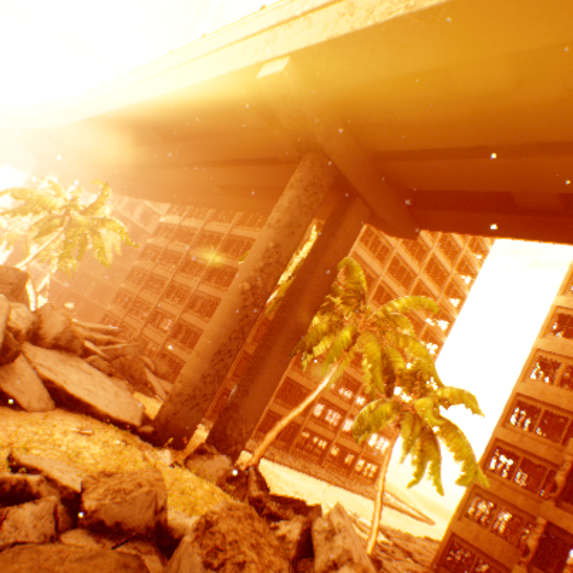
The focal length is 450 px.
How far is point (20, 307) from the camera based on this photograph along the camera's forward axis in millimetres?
16544

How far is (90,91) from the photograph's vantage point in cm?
3769

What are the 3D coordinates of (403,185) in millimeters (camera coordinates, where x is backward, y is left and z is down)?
(-21616, -5312, -4615)

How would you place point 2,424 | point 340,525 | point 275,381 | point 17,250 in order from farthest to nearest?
1. point 17,250
2. point 275,381
3. point 2,424
4. point 340,525

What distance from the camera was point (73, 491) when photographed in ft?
26.1

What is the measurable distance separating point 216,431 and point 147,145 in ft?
78.2

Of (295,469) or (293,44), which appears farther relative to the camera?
(295,469)

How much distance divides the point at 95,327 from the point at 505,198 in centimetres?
2493

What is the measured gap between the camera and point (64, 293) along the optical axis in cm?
5948

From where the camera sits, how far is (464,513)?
2639cm

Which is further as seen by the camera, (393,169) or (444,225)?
(444,225)

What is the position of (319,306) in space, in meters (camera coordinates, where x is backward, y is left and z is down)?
(-21.09, -1.45, 0.95)

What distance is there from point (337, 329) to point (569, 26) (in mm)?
13777

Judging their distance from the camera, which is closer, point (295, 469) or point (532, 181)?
point (532, 181)

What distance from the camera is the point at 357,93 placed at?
63.3ft

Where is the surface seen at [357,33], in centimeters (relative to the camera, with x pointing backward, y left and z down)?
(-1482, -218, -790)

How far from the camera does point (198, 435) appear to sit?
2207 centimetres

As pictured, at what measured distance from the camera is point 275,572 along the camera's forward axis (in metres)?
5.57

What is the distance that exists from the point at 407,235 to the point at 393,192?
260cm

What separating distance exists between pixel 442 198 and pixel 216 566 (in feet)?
66.5

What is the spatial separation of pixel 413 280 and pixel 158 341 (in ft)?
83.0

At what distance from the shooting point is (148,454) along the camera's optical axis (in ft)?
42.1

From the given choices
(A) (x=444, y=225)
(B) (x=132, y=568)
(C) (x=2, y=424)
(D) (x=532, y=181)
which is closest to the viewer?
(B) (x=132, y=568)
